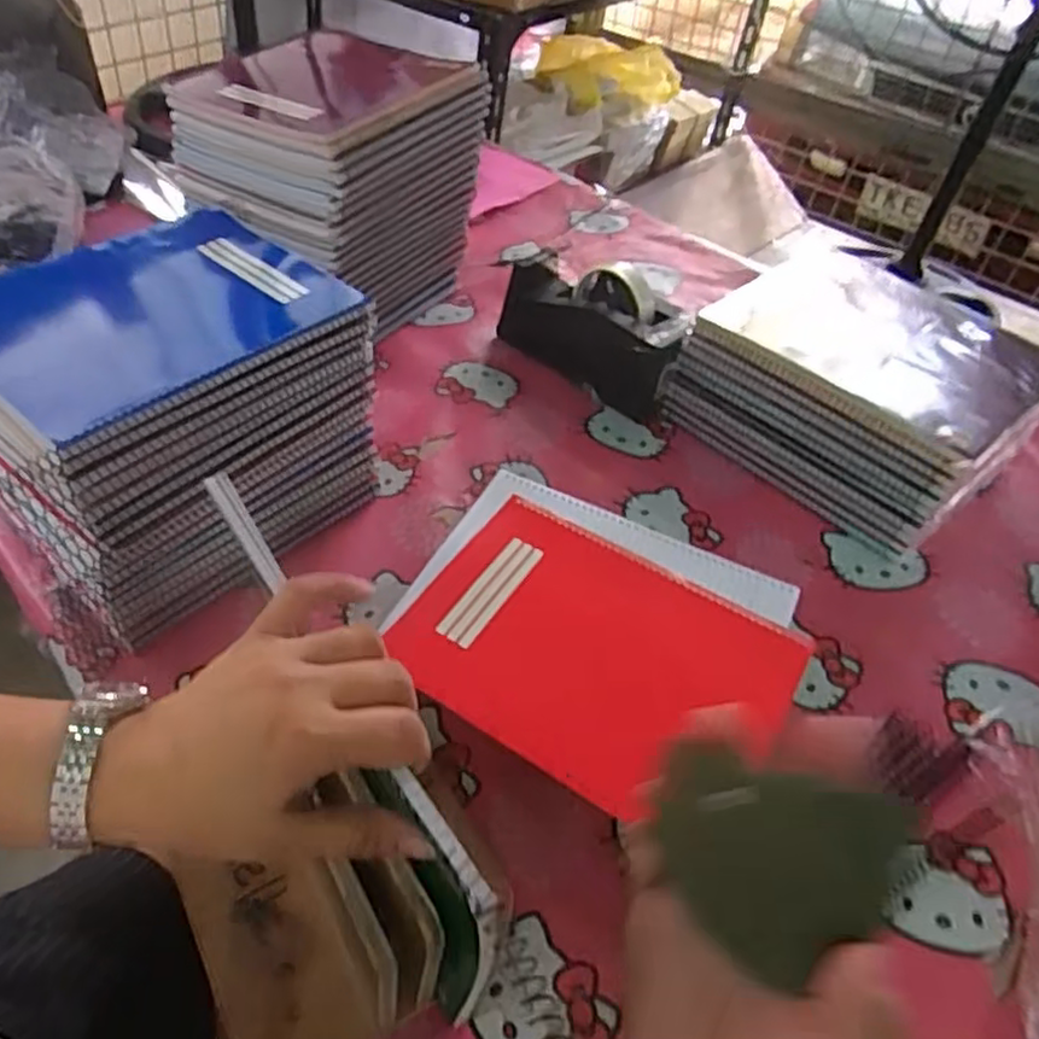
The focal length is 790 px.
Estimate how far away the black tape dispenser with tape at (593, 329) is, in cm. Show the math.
Edge pixels: (511, 270), (669, 368)
Physical size ≈ 18.7 cm
Size in pixels = √((669 - 511)² + (368 - 270)²) = 186 px
Depth = focal length · physical size / size in pixels = 790 · 18.7 / 186 = 79.4 cm
